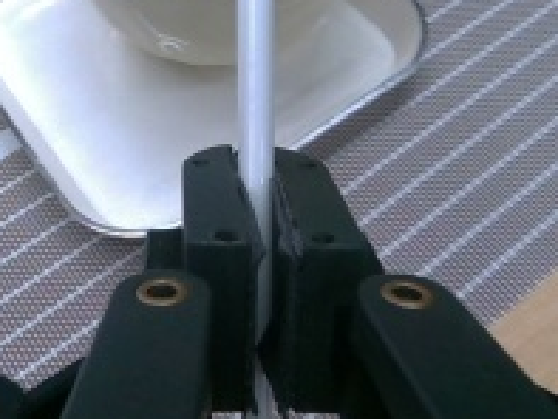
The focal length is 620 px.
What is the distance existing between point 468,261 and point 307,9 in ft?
0.32

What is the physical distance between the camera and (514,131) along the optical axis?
0.769 ft

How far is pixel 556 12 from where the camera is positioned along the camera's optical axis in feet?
0.86

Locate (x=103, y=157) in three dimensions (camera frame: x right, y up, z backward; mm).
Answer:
(-64, 19, -219)

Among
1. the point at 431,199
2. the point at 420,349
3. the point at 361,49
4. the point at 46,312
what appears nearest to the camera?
the point at 420,349

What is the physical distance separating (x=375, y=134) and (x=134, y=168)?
0.292ft

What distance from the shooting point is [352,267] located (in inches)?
3.28

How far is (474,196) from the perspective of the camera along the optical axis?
0.727 ft

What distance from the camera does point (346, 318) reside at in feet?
0.28

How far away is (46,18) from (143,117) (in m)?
0.07

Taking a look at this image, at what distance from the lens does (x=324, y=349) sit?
0.280 ft

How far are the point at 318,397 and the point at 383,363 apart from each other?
20mm

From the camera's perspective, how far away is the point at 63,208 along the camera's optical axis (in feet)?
0.70

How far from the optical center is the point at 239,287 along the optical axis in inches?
3.29

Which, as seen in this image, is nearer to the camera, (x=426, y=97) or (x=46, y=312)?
(x=46, y=312)

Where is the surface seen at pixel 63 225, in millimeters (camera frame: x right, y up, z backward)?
(-76, -5, -209)

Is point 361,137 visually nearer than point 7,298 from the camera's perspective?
No
